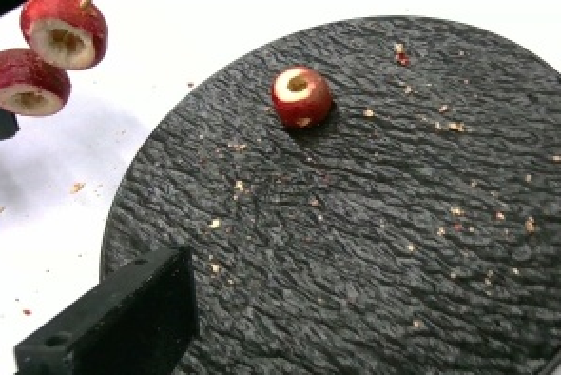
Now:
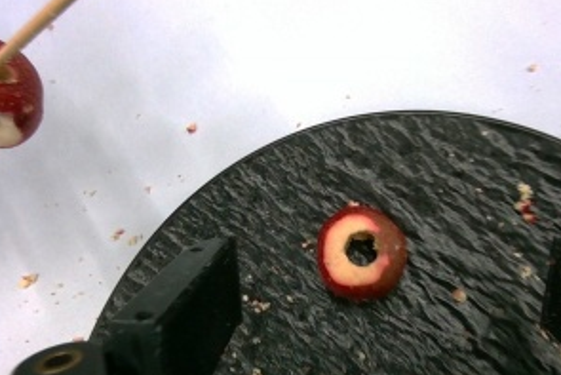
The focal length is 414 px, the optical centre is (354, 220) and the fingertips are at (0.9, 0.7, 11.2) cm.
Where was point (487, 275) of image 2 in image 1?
[385, 98]
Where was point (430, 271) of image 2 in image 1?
[350, 104]
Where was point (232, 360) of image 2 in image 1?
[222, 179]
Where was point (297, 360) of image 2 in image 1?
[267, 171]
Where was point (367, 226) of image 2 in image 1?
[299, 70]
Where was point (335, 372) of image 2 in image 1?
[292, 172]
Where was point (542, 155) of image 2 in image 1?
[405, 26]
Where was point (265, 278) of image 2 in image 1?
[241, 130]
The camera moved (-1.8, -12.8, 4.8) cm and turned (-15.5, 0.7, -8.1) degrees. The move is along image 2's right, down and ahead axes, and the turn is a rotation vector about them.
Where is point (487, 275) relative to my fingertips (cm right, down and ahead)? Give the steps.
In image 1: (385, 98)
Lens distortion: small
Corrected for the turn = (385, 98) rotated by (15.5, -0.7, 8.1) degrees = (411, -31)
Shift in y = -31 - 275 = -306 px
Pixels from centre = -31 - 220 = -251 px
Depth = (focal length * move down - pixels from centre * move ahead) / shift = (414 * (-12.8) - (-251) * 4.8) / (-306) = (-5299.2 - (-1204.8)) / (-306) = -4094.4 / (-306) = 13.4 cm
Right of the camera = (x - centre x) * depth / focal length = (487 - 354) * 13.4 / 414 = 4.3 cm
Down from the camera = (y - centre y) * depth / focal length = (275 - 220) * 13.4 / 414 = 1.8 cm
From the fingertips = (right, down, depth) - fingertips = (4.3, 1.8, 13.4) - (0.9, 0.7, 11.2) = (3.4, 1.1, 2.2) cm
Is that point where the fingertips would close? no
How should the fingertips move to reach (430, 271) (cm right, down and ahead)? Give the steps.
In image 1: (350, 104)
Lens distortion: small
Corrected for the turn = (350, 104) rotated by (15.5, -0.7, 8.1) degrees = (371, -30)
Shift in y = -30 - 271 = -301 px
Pixels from centre = -30 - 220 = -250 px
Depth = (focal length * move down - pixels from centre * move ahead) / shift = (414 * (-12.8) - (-250) * 4.8) / (-301) = (-5299.2 - (-1200)) / (-301) = -4099.2 / (-301) = 13.6 cm
Right of the camera = (x - centre x) * depth / focal length = (430 - 354) * 13.6 / 414 = 2.5 cm
Down from the camera = (y - centre y) * depth / focal length = (271 - 220) * 13.6 / 414 = 1.7 cm
From the fingertips = (right, down, depth) - fingertips = (2.5, 1.7, 13.6) - (0.9, 0.7, 11.2) = (1.6, 1.0, 2.4) cm
Is that point where the fingertips would close? no
